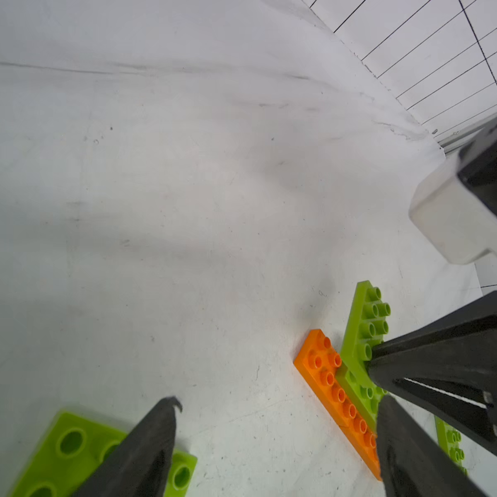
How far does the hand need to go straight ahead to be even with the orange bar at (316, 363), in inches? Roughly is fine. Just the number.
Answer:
3
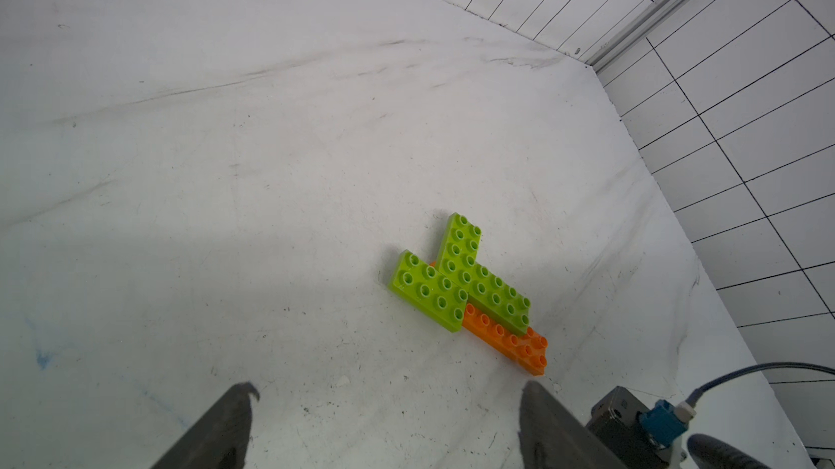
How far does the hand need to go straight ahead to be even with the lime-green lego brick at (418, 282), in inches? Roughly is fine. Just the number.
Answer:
6
